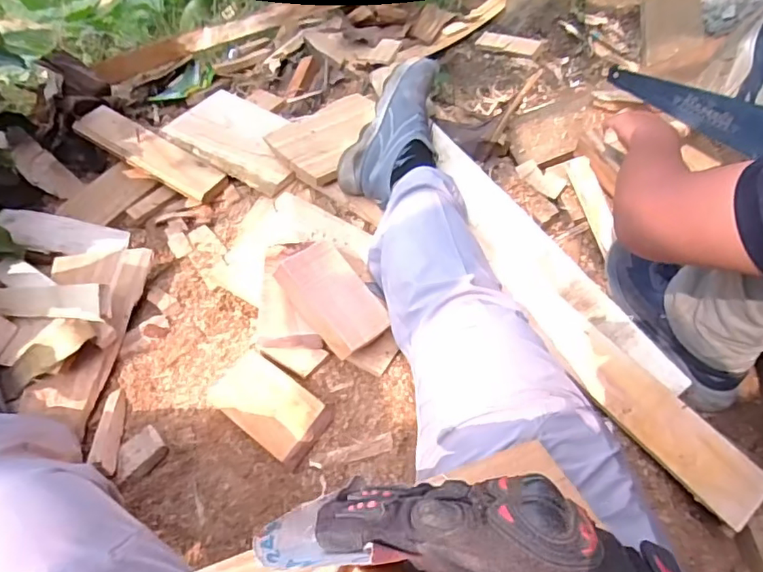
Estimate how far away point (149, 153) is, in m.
1.081
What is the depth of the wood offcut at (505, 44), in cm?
135.2
